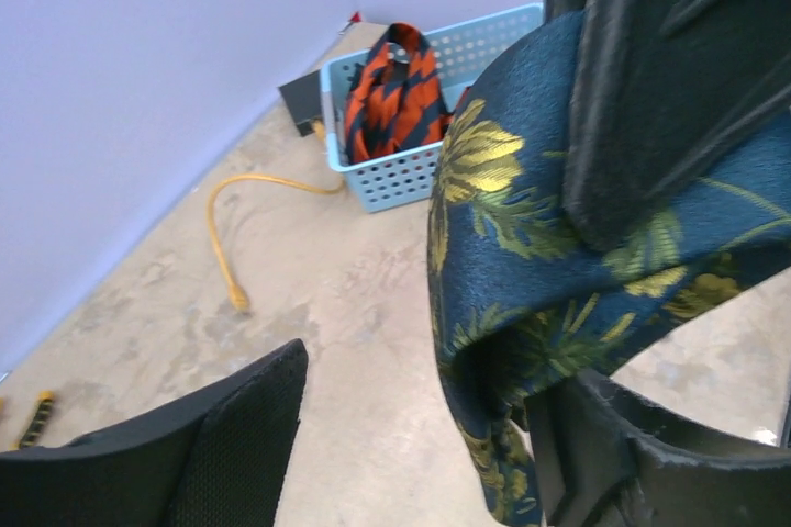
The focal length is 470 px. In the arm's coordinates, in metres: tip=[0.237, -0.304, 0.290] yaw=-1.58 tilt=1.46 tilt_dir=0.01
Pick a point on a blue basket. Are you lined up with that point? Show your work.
Blue basket: pixel (388, 180)
Spot straight below the gripper: (497, 503)
Gap right in the picture ≈ -0.093 m
Gap up in the picture ≈ 0.309 m
Picture right, in the arm's axes = (cos(yaw), sin(yaw)) = (cos(-1.58), sin(-1.58)) = (-0.009, -1.000)
Picture up, in the arm's axes = (-sin(yaw), cos(yaw)) = (1.000, -0.009)
Move = gap right · picture right + gap up · picture up = -0.093 · (-0.009, -1.000) + 0.309 · (1.000, -0.009) = (0.310, 0.090) m
Goal = tip + move = (0.237, -0.304) + (0.310, 0.090) = (0.547, -0.214) m
Length of the move = √(0.310² + 0.090²) = 0.323 m
Lined up (within 0.02 m)? 0.323 ≥ 0.02, so no
